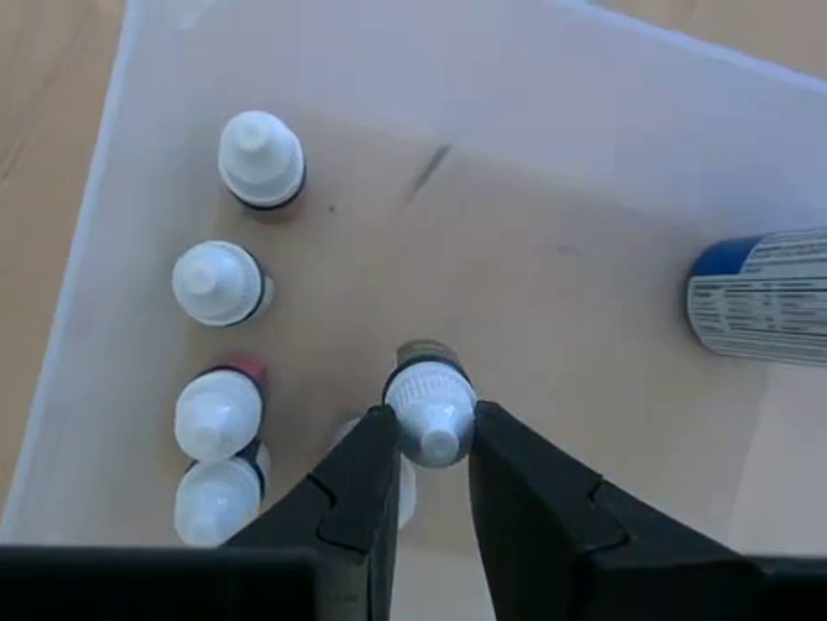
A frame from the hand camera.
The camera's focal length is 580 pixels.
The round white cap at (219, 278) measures 0.7 inches across.
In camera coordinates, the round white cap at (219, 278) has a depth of 4.4 inches.
